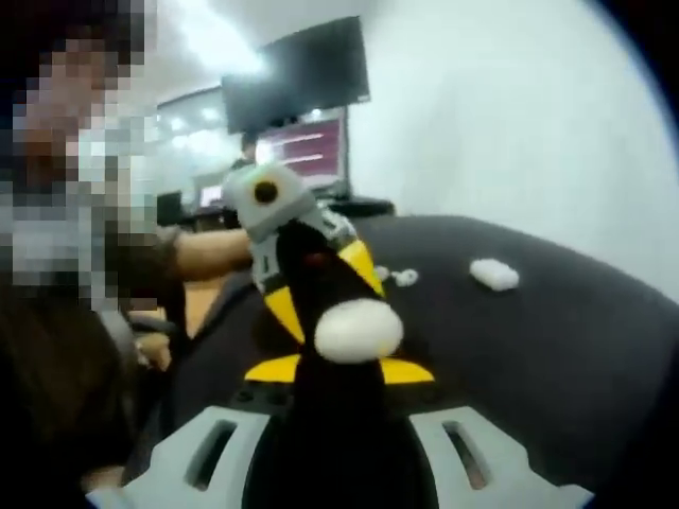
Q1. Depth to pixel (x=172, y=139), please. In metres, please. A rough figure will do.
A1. 2.08

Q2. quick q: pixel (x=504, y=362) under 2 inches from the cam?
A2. No.

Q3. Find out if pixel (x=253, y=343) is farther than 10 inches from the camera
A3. No.

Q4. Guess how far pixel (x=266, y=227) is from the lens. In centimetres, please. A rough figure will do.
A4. 21

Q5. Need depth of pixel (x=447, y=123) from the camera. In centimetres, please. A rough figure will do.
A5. 72

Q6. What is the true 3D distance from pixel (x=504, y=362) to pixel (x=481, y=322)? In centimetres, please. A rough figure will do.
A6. 5

